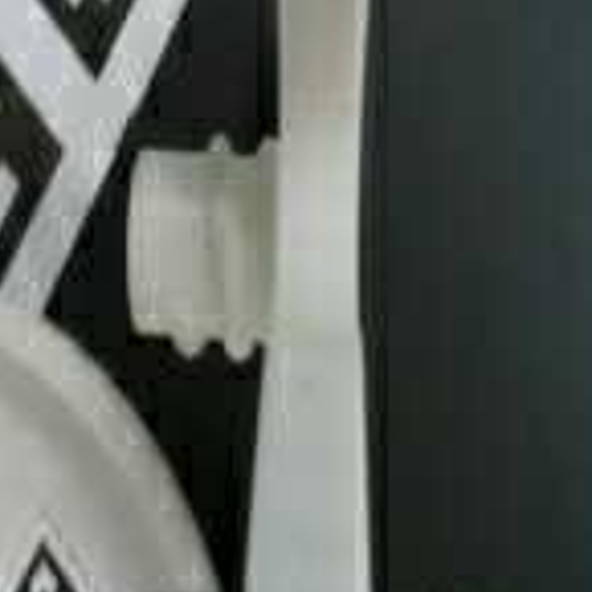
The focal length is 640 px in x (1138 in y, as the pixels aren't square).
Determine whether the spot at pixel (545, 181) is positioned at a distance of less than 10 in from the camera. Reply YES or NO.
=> YES
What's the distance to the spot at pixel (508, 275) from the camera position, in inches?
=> 7.5
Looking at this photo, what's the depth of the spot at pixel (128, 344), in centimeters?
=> 17.3
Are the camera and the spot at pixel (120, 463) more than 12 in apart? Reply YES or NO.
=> NO
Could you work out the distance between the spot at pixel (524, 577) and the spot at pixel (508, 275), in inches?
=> 1.9
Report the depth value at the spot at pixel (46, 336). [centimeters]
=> 15.4
